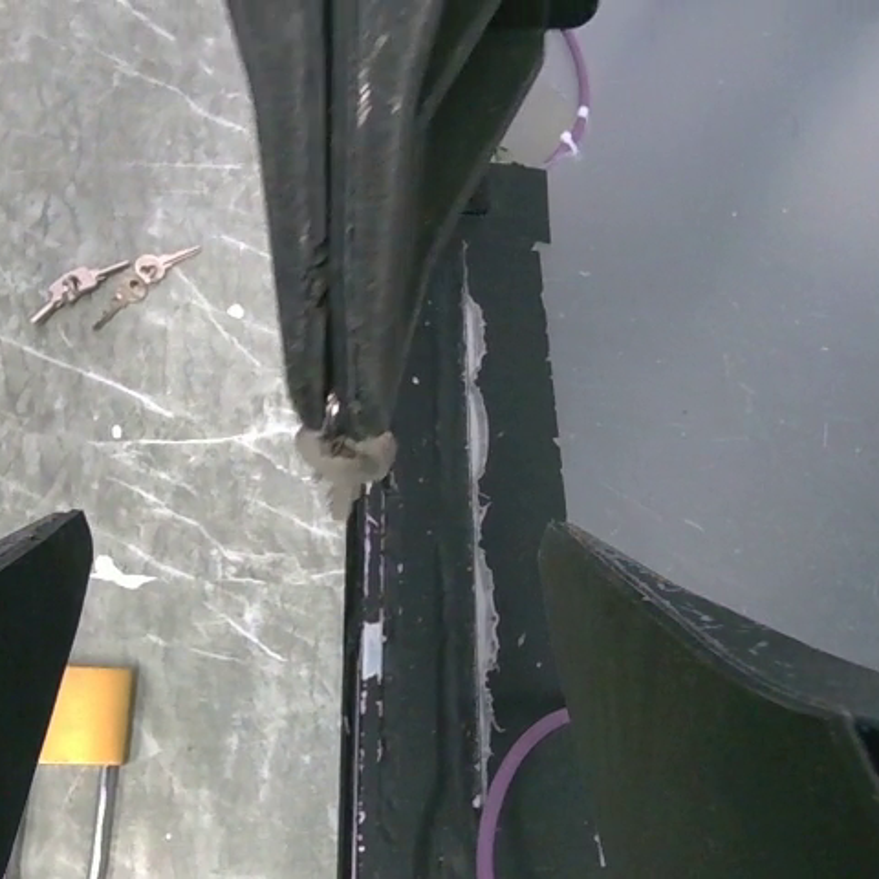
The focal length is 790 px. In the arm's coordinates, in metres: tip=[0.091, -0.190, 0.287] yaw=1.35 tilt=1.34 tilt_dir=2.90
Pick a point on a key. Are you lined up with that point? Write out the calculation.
Key: pixel (70, 288)
Spot straight below the gripper: (313, 537)
Gap right in the picture ≈ -0.143 m
Gap up in the picture ≈ 0.247 m
Picture right, in the arm's axes = (cos(yaw), sin(yaw)) = (cos(1.35), sin(1.35)) = (0.219, 0.976)
Picture up, in the arm's axes = (-sin(yaw), cos(yaw)) = (-0.976, 0.219)
Move = gap right × picture right + gap up × picture up = -0.143 × (0.219, 0.976) + 0.247 × (-0.976, 0.219) = (-0.272, -0.085) m
New position = tip + move = (0.091, -0.190) + (-0.272, -0.085) = (-0.181, -0.275) m
Length of the move = √((-0.272)² + (-0.085)²) = 0.285 m
Lined up (within 0.02 m)? 0.285 ≥ 0.02, so no
